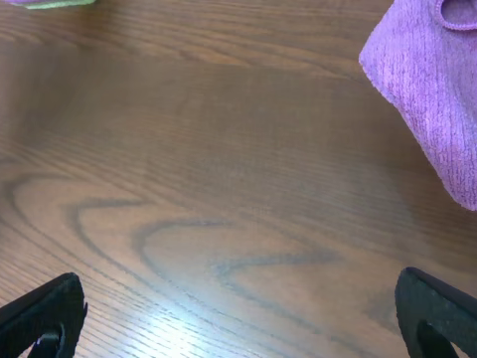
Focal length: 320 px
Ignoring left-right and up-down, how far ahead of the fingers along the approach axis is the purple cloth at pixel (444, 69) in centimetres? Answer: 19.0 centimetres
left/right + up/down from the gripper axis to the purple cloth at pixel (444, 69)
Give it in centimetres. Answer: 16.4 centimetres right, 4.5 centimetres up
